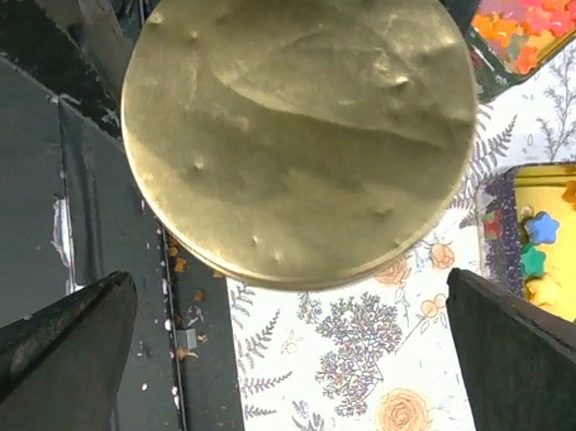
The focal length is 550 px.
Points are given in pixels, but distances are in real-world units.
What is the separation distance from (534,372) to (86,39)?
0.382 feet

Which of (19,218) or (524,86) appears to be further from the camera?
(524,86)

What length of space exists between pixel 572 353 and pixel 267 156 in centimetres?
7.2

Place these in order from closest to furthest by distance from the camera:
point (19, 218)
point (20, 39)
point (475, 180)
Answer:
point (20, 39) < point (19, 218) < point (475, 180)

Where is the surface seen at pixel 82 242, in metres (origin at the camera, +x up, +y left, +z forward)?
(-0.018, 0.138, 0.370)

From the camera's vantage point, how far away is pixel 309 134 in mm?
124

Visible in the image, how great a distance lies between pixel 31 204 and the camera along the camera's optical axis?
14.49 inches

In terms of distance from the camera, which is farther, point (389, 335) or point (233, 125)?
point (389, 335)

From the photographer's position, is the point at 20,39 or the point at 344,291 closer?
the point at 20,39

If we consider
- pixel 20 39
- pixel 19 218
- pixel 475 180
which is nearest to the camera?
pixel 20 39

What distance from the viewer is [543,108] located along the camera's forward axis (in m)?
0.41

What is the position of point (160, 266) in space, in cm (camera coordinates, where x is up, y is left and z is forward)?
(-3.4, 8.7, 37.5)

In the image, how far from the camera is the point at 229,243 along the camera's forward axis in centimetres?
12.2

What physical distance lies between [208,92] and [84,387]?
2.72 inches

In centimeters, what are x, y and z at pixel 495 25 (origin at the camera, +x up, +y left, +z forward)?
(14.2, -15.5, 40.6)

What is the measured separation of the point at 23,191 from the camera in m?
0.37

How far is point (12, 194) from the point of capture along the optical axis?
0.37m

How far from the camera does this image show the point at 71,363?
0.353 feet

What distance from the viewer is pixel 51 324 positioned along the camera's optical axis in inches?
4.04

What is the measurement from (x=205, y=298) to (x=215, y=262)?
0.28 meters

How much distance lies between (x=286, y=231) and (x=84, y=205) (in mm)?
287

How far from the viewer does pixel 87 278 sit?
0.37 m
